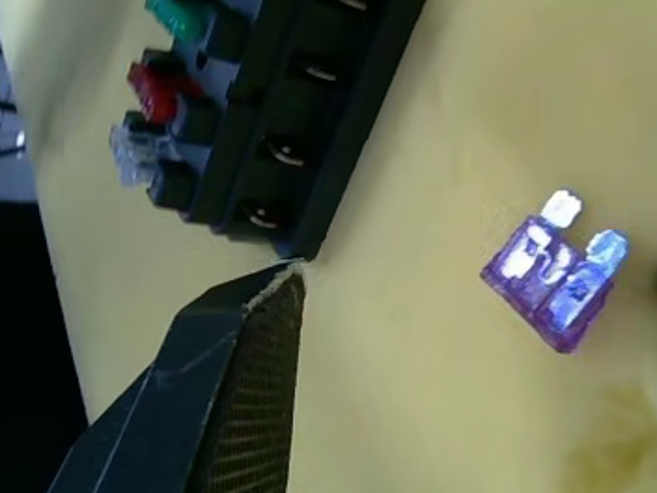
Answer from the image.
Q1. Is point (348, 217) nearer the camera than the purple fuse at (557, 277), or is it the reverse? Answer in a sentence.
A1. Between point (348, 217) and the purple fuse at (557, 277), the one closer to the camera is the purple fuse at (557, 277).

Q2. the depth at point (267, 185) (cm)? Answer in a sentence.
A2. From the viewpoint of this photo, point (267, 185) is 15.1 cm away.

Q3. Need depth of point (587, 200) from the camera. [cm] Tell me briefly.
A3. Point (587, 200) has a depth from the camera of 10.1 cm.

Q4. does point (521, 441) exceed 20 cm in distance from the camera
A4. No

Q5. How far off is point (301, 36) from whoever took this picture (cm)? Tell me briefly.
A5. Point (301, 36) has a depth from the camera of 13.5 cm.

Q6. Camera distance of point (90, 437) (cm)? Tell me briefly.
A6. Measured from the camera, point (90, 437) is 6.8 cm away.

Q7. Distance from the purple fuse at (557, 277) to point (650, 357) (cm)? Answer in a sentence.
A7. The distance from point (650, 357) to the purple fuse at (557, 277) is 1.7 cm.

